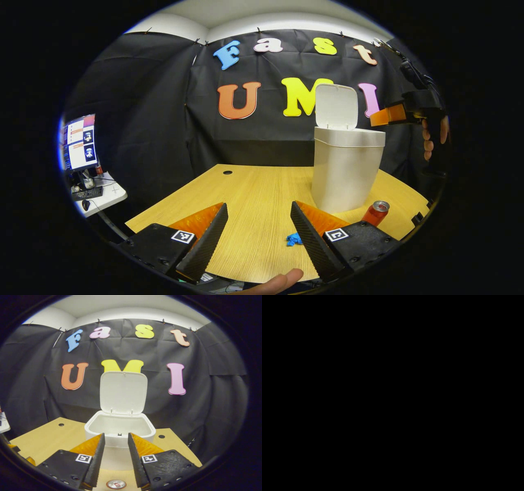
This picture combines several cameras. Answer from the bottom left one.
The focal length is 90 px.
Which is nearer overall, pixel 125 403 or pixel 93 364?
pixel 125 403

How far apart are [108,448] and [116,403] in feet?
0.70

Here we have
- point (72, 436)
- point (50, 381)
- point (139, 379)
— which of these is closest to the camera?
point (139, 379)

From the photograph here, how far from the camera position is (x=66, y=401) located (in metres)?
0.67

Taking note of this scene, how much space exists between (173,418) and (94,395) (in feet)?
2.41

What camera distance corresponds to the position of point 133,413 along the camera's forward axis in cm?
37.3

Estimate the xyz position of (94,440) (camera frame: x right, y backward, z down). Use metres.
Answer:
(-0.053, -0.105, 0.083)

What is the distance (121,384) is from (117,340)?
25.46 inches

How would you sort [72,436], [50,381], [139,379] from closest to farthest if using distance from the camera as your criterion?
[139,379]
[72,436]
[50,381]

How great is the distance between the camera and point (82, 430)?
54.2 centimetres

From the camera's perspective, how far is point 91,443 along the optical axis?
0.305 ft

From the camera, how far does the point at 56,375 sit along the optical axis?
65.3cm

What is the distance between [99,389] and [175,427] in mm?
806

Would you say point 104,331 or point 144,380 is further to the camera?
point 104,331

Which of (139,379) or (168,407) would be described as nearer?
(139,379)

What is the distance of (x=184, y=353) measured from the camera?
2.028 ft

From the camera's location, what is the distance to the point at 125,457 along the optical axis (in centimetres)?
19.0

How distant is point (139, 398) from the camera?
36.0 cm

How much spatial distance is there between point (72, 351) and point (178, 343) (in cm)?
111.4

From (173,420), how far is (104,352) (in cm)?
94.5

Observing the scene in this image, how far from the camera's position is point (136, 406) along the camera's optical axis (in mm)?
367

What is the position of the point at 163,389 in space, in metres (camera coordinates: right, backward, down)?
(0.260, -0.666, -0.037)

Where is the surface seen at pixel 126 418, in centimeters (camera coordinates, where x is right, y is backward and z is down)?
(-2.0, -35.8, 12.7)
